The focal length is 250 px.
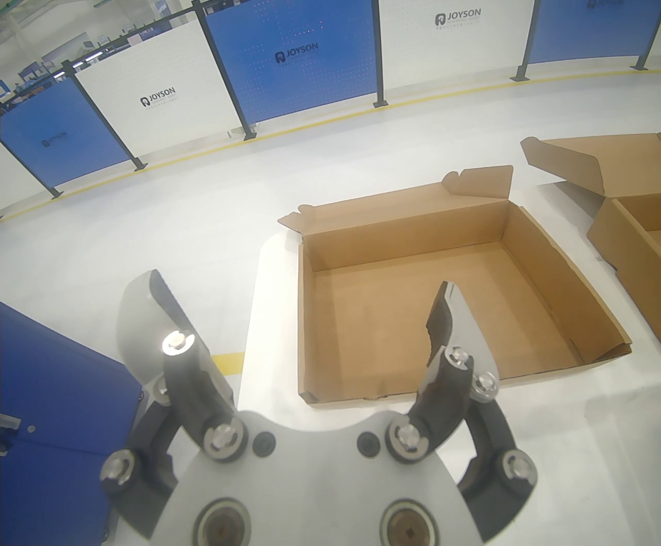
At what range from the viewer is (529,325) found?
290 mm

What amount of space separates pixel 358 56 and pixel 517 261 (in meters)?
2.850

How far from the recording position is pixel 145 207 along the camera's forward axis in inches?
92.78

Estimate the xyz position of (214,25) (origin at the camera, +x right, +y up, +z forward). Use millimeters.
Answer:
(-957, 2229, 2056)

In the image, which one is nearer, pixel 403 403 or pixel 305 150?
pixel 403 403

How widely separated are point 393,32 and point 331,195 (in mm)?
1768

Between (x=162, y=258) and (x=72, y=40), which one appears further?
(x=72, y=40)

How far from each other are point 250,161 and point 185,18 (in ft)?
4.451

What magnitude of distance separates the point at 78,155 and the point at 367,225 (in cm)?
430.0

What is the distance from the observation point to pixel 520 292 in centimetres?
31.8

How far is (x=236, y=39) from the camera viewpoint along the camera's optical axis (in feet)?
7.056

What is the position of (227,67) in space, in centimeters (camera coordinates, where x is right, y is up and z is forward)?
(-91.5, 203.5, 234.1)

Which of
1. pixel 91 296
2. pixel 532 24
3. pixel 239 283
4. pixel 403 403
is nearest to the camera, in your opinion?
pixel 403 403

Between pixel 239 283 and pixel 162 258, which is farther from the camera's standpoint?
pixel 162 258

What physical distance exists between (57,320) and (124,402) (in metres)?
1.234

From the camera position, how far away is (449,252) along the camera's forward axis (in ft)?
1.264

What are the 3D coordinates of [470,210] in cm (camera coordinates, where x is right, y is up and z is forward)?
(21.9, 9.1, 35.4)

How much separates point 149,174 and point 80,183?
1.362 metres

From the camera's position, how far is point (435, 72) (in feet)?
7.897

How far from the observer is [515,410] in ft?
0.797

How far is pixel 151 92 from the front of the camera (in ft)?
8.084

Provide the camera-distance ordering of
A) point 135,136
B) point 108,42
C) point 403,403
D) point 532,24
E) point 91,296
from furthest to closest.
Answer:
point 135,136 > point 108,42 > point 532,24 > point 91,296 > point 403,403

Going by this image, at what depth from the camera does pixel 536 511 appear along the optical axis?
19.0 cm
